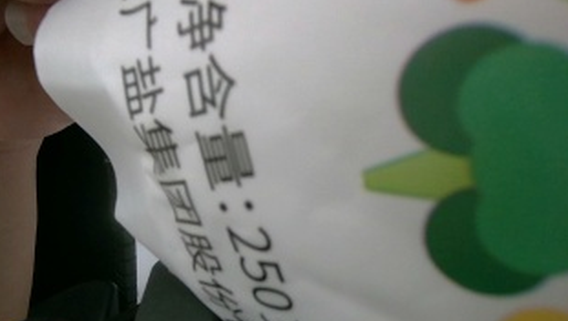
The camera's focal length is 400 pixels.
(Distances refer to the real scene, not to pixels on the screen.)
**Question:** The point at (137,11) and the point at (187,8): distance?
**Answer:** 0.9 centimeters

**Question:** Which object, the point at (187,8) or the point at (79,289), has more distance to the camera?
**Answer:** the point at (79,289)

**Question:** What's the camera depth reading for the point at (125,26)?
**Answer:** 5.8 centimeters

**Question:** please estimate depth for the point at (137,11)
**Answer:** 5.6 centimeters

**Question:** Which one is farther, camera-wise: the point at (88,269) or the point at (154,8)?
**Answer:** the point at (88,269)

